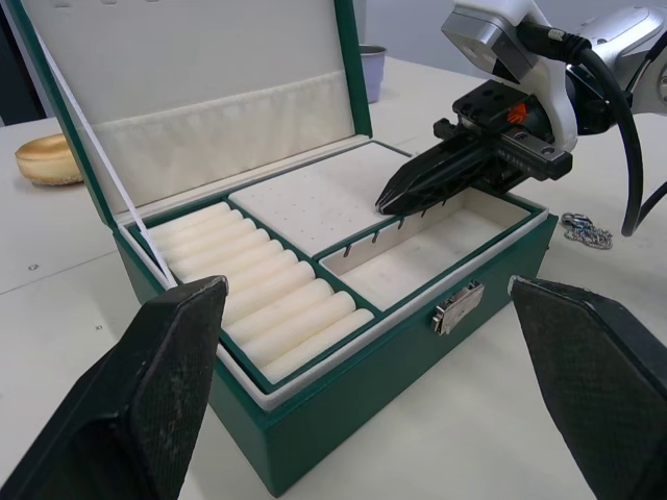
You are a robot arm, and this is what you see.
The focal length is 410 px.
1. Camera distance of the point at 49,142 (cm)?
About 42.7 cm from the camera.
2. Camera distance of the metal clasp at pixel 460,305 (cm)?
About 20.8 cm from the camera.
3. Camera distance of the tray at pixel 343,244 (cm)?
About 23.9 cm from the camera.
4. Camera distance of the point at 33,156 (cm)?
About 40.7 cm from the camera.
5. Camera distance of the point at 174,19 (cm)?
About 26.8 cm from the camera.
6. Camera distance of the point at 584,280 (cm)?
About 30.9 cm from the camera.
